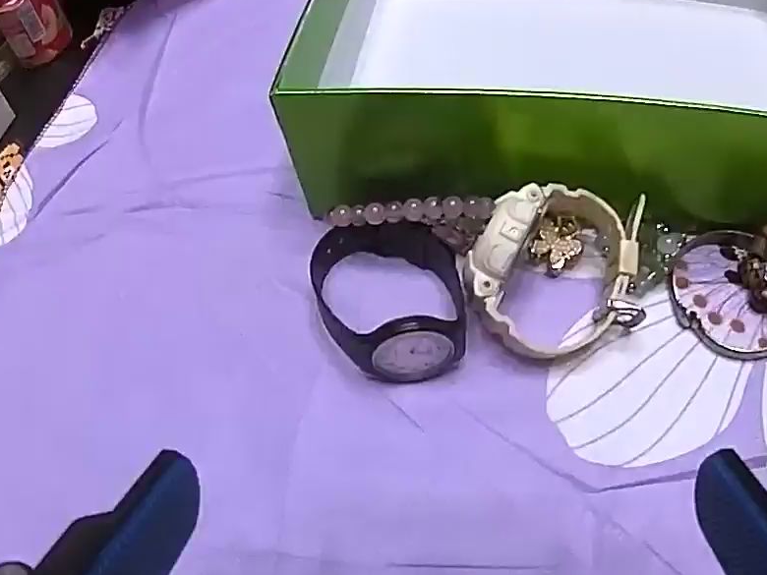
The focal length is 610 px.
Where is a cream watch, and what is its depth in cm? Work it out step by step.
Pixel: (518, 209)
Opposite edges: (466, 272), (637, 272)
Span in pixels = 637 - 466 = 171 px
True span: about 6.3 cm
Depth = focal length * true span / span in pixels = 610 * 6.3 / 171 = 22.5 cm
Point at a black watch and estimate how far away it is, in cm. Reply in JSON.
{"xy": [414, 347], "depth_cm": 20.6}
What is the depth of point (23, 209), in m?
0.280
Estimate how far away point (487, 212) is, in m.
0.226
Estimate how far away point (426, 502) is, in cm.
19.7
